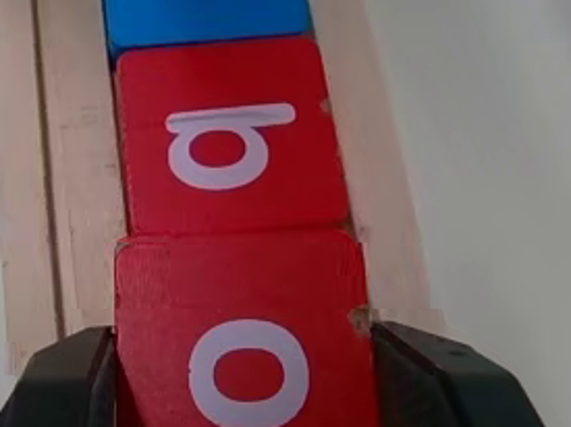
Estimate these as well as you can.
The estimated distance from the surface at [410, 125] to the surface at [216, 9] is 3cm.
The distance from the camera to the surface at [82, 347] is 9cm.
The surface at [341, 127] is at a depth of 12cm.
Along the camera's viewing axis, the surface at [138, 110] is 11cm out.
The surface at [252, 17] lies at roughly 12cm from the camera.
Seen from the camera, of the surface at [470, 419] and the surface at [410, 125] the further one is the surface at [410, 125].
